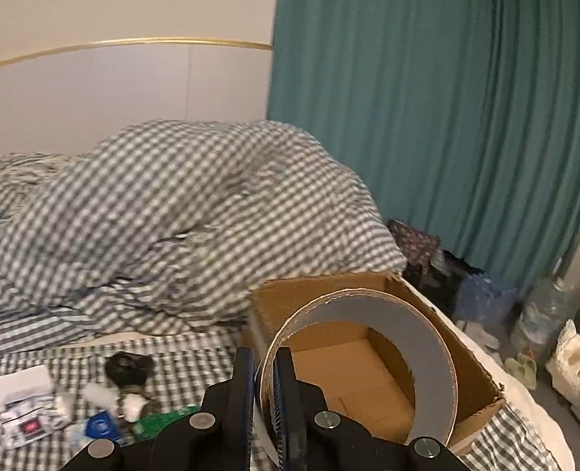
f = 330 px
Prompt: Depth to pixel (286, 185), please. (in cm)
Response: 59.3 cm.

Prompt: Taking pixel (333, 289) as the closer one, how much farther is pixel (414, 228) (cm)?
Response: My estimate is 168.3 cm.

Prompt: Straight-line distance, pixel (414, 228) to pixel (278, 46) (cm)?
Response: Roughly 147.5 cm.

Prompt: Is pixel (255, 33) further back in the scene than pixel (338, 204)? Reply YES or NO.
Response: YES

Prompt: Where along the depth axis is pixel (207, 60), counting from the camera (cm)?
Response: Maybe 113.1 cm.

Prompt: the depth at pixel (278, 46) (cm)?
Response: Its depth is about 124.8 cm.

